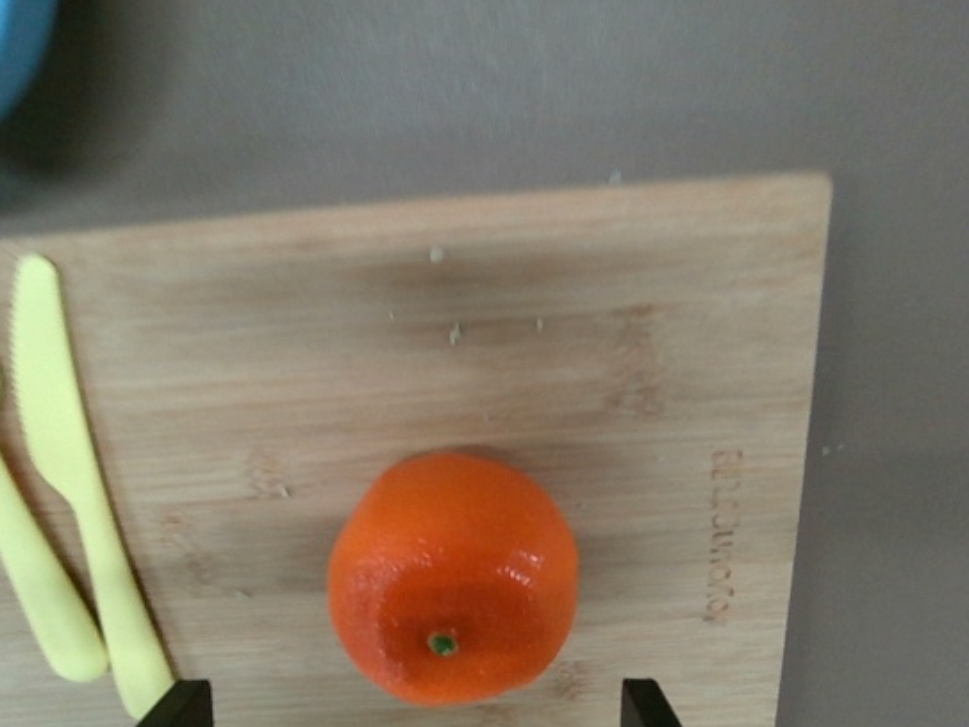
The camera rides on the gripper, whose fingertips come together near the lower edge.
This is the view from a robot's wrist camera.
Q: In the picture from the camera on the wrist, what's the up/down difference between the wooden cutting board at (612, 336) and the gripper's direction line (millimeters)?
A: up by 87
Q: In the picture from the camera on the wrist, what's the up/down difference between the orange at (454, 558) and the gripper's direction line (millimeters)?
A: up by 28
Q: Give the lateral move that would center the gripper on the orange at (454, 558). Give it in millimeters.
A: right by 8
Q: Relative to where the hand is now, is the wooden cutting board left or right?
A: right
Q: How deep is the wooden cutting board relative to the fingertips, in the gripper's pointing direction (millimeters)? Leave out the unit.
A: 56
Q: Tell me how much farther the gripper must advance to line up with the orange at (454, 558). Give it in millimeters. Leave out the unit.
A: 19
